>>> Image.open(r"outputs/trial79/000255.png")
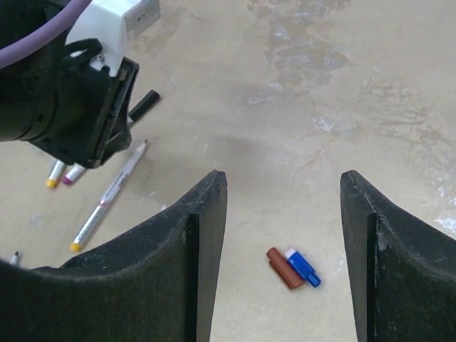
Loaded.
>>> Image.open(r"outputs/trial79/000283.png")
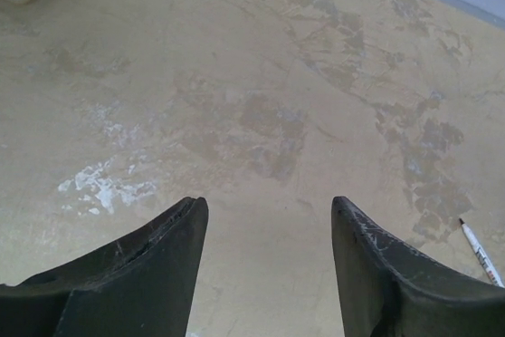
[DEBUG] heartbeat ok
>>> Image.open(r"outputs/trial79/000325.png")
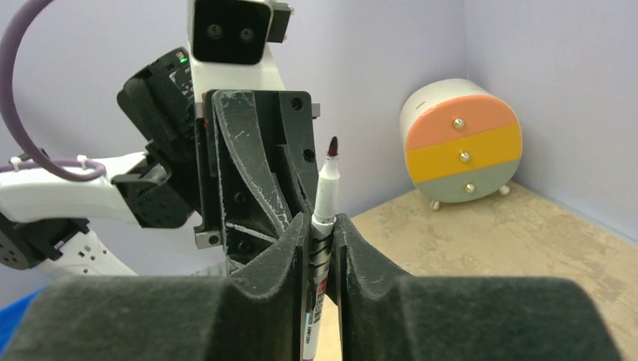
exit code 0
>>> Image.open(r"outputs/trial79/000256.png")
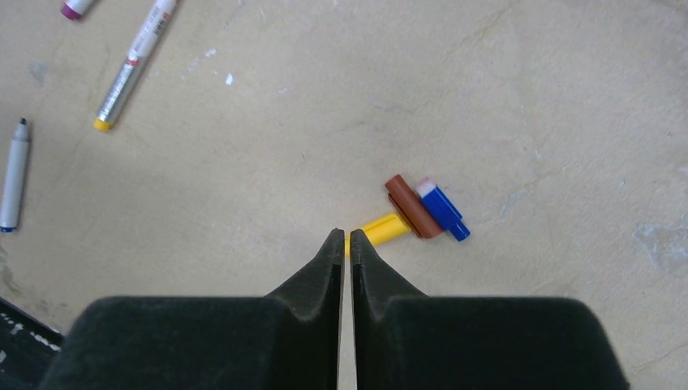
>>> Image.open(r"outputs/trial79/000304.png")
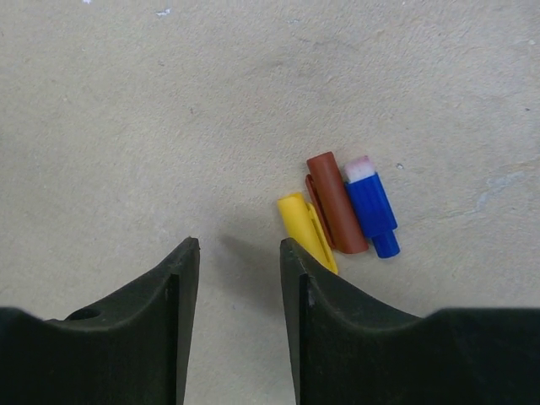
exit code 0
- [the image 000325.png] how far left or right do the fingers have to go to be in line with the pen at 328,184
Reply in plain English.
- 0.1 inches to the right or so.
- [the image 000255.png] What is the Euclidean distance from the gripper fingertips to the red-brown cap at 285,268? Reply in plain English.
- roughly 9.7 inches
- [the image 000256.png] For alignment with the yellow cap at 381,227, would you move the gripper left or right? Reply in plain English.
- Right, as far as I can tell.
